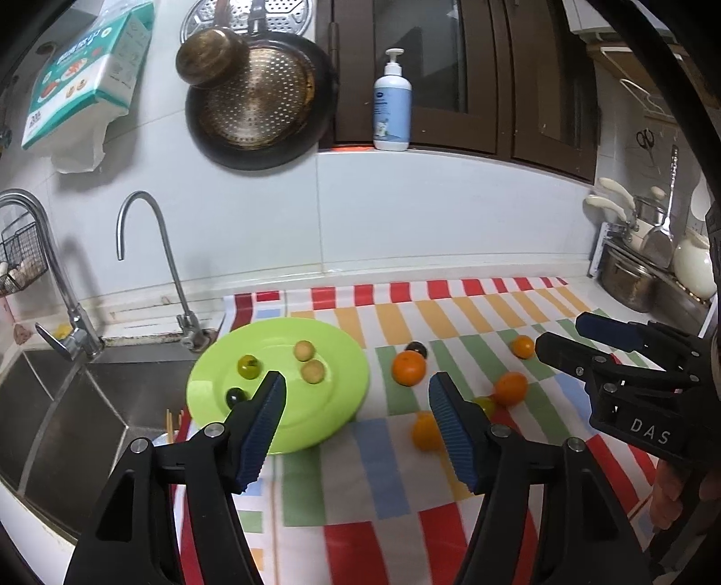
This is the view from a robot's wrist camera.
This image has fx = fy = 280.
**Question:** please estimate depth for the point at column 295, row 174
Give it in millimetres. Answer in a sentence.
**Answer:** Measured from the camera, the point at column 295, row 174 is 383 mm away.

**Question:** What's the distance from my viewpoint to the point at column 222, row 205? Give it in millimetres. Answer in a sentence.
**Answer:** Along the camera's viewing axis, the point at column 222, row 205 is 384 mm out.

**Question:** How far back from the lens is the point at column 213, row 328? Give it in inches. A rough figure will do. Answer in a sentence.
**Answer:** Along the camera's viewing axis, the point at column 213, row 328 is 16 in out.

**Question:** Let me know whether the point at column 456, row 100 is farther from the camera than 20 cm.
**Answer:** yes

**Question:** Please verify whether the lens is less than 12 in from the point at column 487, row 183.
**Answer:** no

